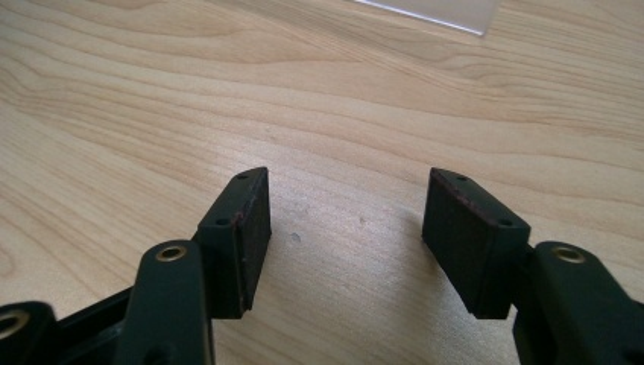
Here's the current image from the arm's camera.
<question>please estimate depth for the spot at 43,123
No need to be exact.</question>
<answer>14 centimetres or so.</answer>
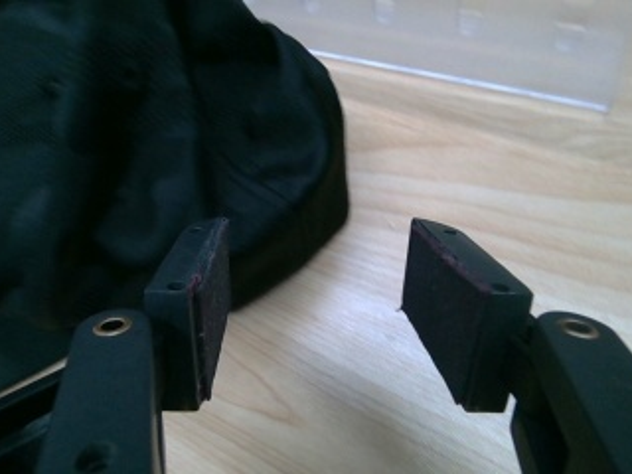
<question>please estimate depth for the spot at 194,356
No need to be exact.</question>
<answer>7 centimetres or so.</answer>
